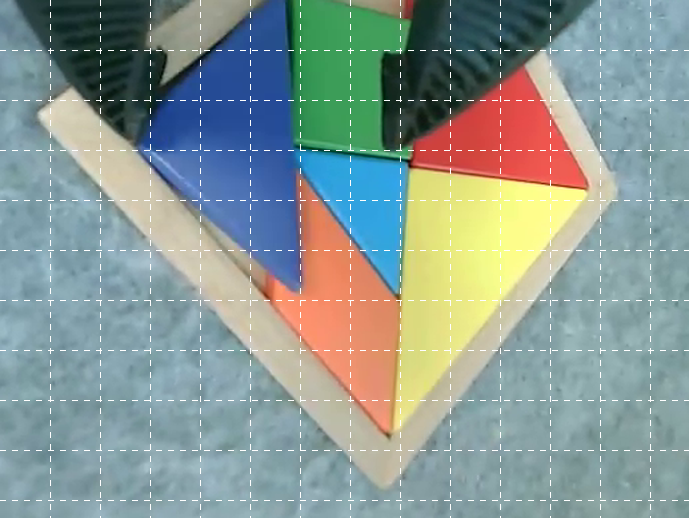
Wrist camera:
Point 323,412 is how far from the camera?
14.6 centimetres
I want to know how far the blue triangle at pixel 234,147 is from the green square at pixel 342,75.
3.3 centimetres
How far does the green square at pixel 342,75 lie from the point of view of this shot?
14.1 centimetres
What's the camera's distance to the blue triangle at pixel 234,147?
12.9 centimetres
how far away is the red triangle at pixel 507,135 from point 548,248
3.8 centimetres
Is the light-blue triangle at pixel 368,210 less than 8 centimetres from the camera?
No
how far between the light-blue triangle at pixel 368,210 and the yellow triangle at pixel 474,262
3.8 centimetres
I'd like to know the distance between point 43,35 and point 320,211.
6.8 centimetres
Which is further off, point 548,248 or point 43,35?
Point 548,248
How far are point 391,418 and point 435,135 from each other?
7.3 centimetres
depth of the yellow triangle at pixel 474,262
16.5 centimetres
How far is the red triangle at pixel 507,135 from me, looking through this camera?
16.8 centimetres
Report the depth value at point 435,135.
15.5 centimetres
